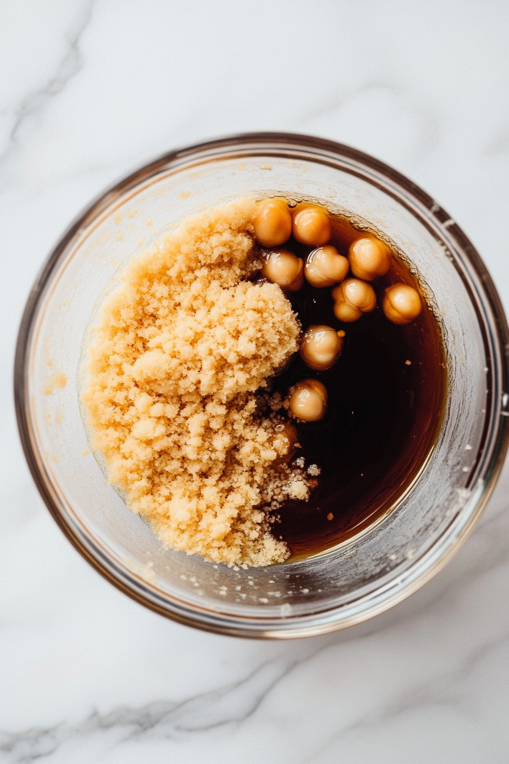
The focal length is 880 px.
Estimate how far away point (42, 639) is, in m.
0.252
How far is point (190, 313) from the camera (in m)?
0.212
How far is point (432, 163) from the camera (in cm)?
24.7
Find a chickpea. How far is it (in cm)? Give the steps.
Pixel: (272, 222)
Edges: (270, 246), (275, 199)
Size in the image = √((275 − 270)² + (246 − 199)²) = 47 px
True size ≈ 1.2 cm
Distance = focal length × true size ÷ size in the image = 880 × 1.2 ÷ 47 = 22.5 cm
